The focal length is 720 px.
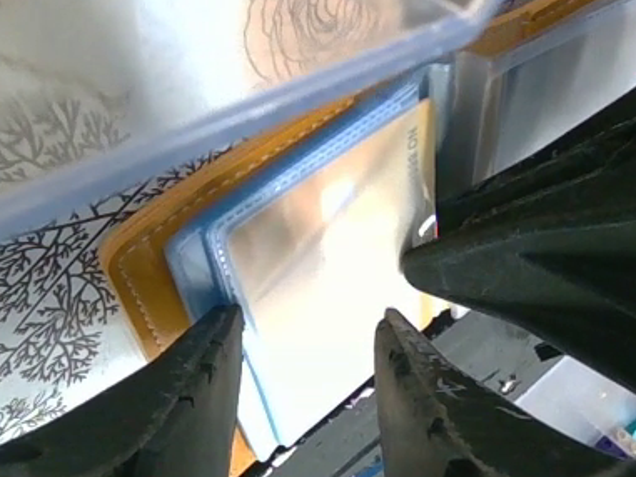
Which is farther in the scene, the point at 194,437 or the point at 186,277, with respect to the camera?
the point at 186,277

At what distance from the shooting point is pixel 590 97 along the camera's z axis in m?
0.182

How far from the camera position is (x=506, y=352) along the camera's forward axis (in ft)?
0.988

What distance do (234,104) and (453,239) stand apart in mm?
65

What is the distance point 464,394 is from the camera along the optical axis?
3.78 inches

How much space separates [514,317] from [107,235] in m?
0.098

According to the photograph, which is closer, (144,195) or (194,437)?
(194,437)

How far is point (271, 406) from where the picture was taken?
17.7 cm

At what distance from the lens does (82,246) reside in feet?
0.395

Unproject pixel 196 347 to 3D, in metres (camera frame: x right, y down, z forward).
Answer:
(-0.019, 0.017, 0.113)

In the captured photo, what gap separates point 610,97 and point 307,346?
103mm

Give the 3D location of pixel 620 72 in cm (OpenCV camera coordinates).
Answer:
(7.8, -4.3, 18.5)

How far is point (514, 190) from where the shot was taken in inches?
6.22

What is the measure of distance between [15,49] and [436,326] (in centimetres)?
18.0

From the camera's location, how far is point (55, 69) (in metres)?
0.099

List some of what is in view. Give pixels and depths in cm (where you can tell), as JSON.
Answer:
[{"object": "clear box", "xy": [19, 22]}, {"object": "holder", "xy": [336, 239], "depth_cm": 15.9}]

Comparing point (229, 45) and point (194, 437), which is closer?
point (194, 437)

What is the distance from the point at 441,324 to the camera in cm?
24.6
